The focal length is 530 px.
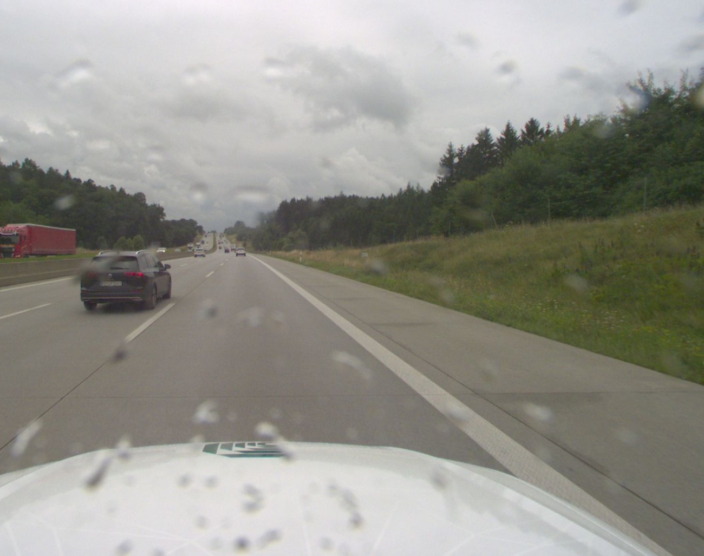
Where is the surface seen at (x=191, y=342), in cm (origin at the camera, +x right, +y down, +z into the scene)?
(-261, 103, 809)

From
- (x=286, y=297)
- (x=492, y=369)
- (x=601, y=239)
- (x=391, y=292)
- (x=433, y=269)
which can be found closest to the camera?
(x=492, y=369)

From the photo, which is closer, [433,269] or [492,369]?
[492,369]

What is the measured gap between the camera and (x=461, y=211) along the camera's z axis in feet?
185

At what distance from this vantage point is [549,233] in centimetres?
2519

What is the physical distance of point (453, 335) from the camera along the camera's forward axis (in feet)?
30.6

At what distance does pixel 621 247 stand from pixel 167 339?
15.9 m

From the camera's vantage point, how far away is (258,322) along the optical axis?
10.3 metres

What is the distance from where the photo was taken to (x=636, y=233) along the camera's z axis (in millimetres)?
19307

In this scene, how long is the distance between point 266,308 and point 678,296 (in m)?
8.94

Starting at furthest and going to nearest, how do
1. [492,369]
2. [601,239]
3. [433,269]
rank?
[433,269], [601,239], [492,369]

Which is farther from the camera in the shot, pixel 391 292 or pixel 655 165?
pixel 655 165

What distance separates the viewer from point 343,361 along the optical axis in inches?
281

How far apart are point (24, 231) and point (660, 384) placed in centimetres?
5464

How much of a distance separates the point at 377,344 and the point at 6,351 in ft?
18.5

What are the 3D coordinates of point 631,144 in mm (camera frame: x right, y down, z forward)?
(18190, -9135, 40266)

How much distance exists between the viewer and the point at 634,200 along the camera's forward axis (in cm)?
3382

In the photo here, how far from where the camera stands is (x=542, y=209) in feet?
137

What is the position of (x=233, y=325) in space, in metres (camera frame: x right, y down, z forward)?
(-2.36, 0.90, 9.97)

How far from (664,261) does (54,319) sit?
1485 centimetres

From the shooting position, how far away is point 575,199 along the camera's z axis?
3956cm

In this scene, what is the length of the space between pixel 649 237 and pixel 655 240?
17cm
